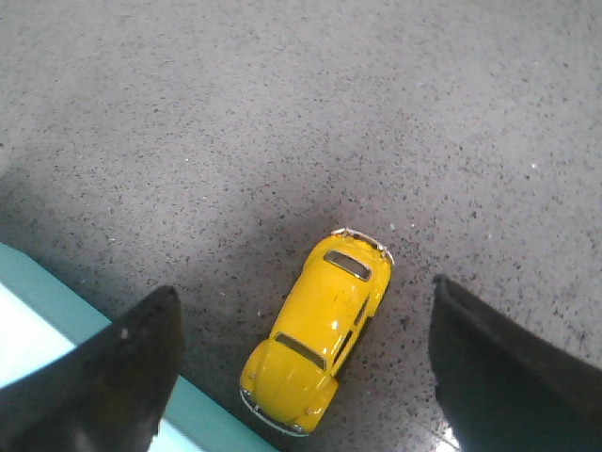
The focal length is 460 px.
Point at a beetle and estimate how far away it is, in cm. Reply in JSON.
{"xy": [320, 330], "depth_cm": 22.8}
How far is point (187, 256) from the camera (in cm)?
28.8
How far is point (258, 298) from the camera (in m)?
0.274
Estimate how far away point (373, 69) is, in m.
0.317
